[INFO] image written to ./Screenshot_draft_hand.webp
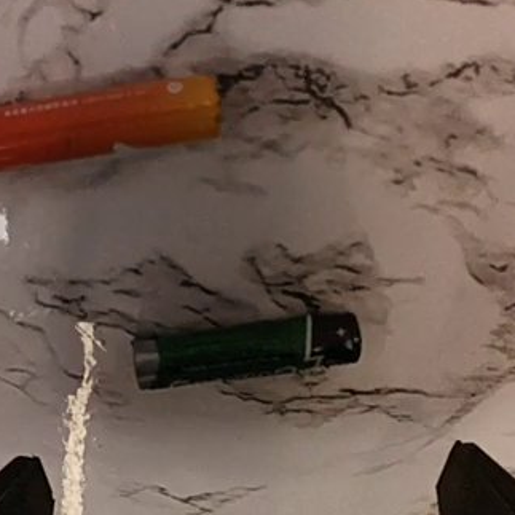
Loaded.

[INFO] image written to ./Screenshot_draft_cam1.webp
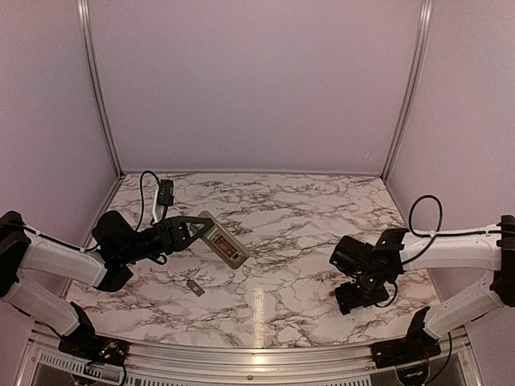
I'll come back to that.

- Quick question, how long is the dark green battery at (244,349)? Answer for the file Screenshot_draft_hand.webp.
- ~0.042 meters
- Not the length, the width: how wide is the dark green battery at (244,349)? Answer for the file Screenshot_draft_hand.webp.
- ~0.010 meters
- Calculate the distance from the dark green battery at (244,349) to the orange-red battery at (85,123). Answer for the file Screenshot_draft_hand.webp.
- ~0.048 meters
